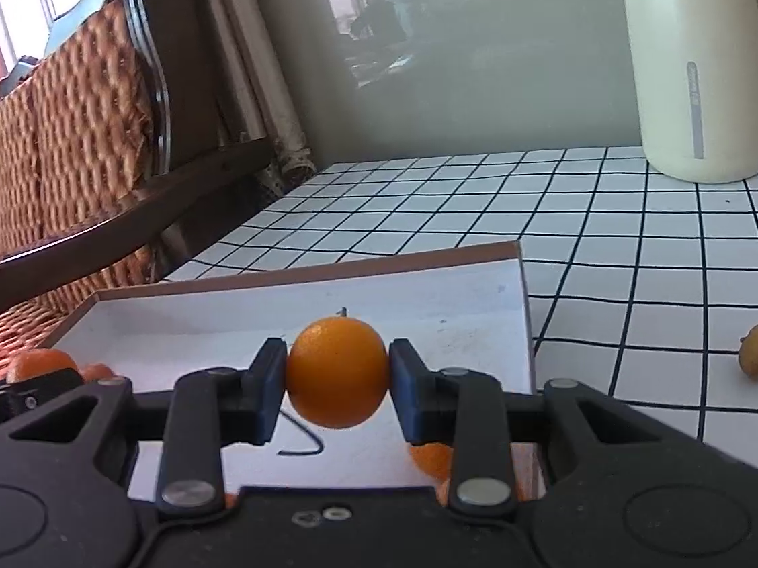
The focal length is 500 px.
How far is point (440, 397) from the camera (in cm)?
9.6
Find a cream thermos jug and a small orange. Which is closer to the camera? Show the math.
Cream thermos jug: pixel (695, 31), depth ≈ 29.7 cm
Small orange: pixel (337, 362), depth ≈ 12.6 cm
Comparison: 12.6 < 29.7
Closer to the camera: small orange
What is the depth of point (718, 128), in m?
0.314
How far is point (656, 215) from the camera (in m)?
0.332
